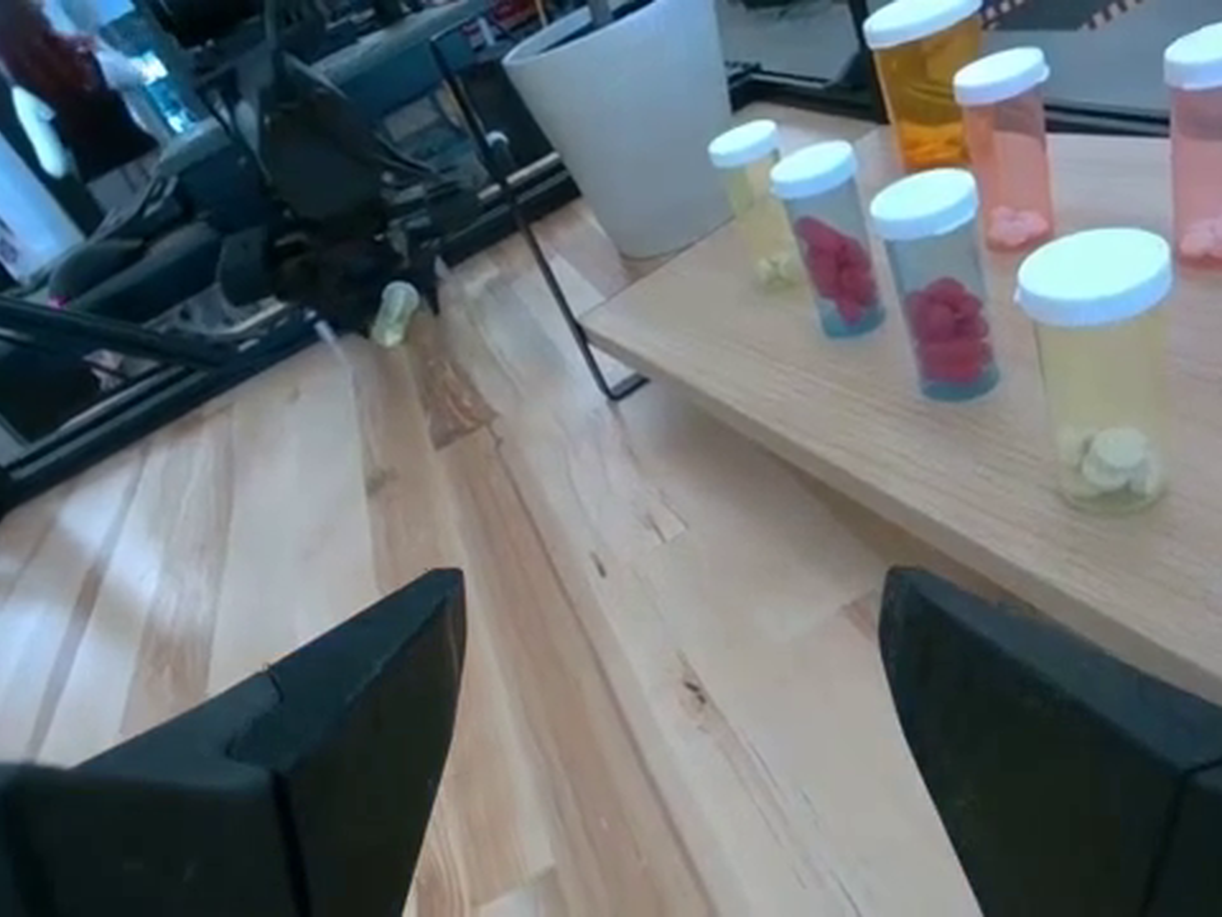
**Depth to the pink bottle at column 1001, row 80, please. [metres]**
Roughly 0.268 metres.

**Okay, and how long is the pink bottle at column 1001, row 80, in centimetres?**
I'd guess 6.7 centimetres.

